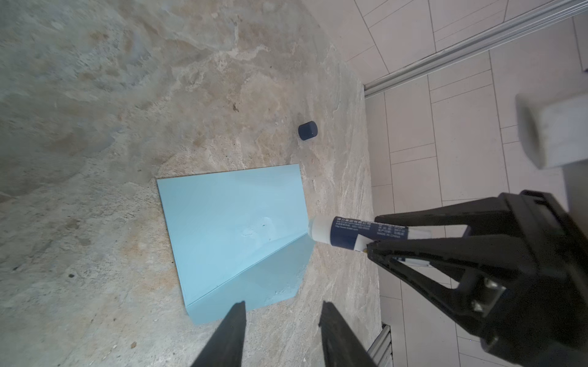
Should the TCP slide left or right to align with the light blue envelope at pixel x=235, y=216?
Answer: From what I can see, left.
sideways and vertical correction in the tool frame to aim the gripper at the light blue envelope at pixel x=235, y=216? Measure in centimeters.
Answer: The gripper should go 5.4 centimeters left and 4.1 centimeters down.
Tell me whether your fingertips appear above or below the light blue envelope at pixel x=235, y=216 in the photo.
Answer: In the photo, the fingertips are below the light blue envelope at pixel x=235, y=216.
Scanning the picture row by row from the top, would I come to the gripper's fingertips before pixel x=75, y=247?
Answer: No.
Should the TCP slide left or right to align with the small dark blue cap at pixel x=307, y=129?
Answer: From what I can see, right.
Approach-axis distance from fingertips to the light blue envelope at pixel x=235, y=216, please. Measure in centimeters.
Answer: The light blue envelope at pixel x=235, y=216: 14.4 centimeters.
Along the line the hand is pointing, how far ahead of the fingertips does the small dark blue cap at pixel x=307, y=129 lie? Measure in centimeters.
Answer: About 29.7 centimeters, forward only.
